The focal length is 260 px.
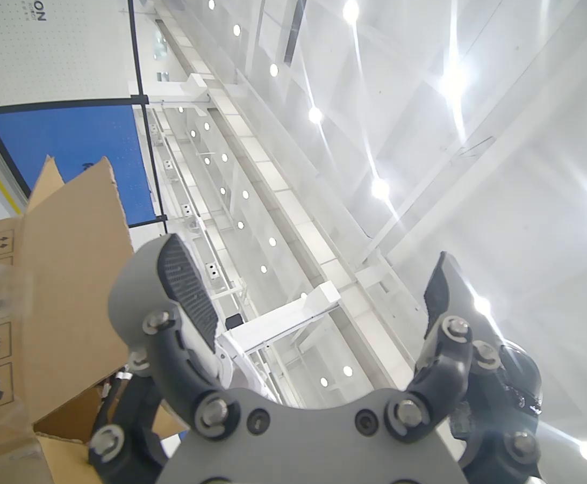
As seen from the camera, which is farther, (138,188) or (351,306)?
(351,306)

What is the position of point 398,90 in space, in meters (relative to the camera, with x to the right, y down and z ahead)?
(1.146, -1.677, 2.711)

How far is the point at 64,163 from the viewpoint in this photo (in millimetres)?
2121

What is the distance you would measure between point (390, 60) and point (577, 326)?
3.212 meters

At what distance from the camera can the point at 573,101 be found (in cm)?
156.4

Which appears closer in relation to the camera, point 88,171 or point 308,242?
point 88,171

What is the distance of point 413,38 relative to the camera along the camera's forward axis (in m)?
2.391

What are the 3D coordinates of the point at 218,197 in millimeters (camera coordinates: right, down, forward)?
(-2003, -1201, 7034)

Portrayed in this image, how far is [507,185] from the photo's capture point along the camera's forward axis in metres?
2.142

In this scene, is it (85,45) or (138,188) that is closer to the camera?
(85,45)

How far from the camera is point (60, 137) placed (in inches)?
77.36

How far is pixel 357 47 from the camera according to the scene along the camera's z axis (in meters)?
2.921

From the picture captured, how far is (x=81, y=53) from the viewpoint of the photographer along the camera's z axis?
1662 millimetres

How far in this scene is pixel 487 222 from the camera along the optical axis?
7.824 feet

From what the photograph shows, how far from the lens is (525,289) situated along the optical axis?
2259 mm

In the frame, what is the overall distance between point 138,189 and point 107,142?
0.514 meters

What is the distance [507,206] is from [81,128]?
364.2 cm

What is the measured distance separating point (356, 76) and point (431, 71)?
101.0cm

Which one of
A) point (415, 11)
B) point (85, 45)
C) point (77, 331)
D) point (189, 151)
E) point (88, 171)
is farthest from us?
point (189, 151)

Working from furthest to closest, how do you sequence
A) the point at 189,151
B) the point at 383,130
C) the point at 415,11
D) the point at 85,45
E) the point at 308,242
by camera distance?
the point at 189,151 > the point at 308,242 > the point at 383,130 > the point at 415,11 > the point at 85,45

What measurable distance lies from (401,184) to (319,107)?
68.71 inches

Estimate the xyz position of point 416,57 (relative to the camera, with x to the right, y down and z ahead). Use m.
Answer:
(1.225, -1.867, 2.421)

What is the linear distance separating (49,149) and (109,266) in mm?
2573
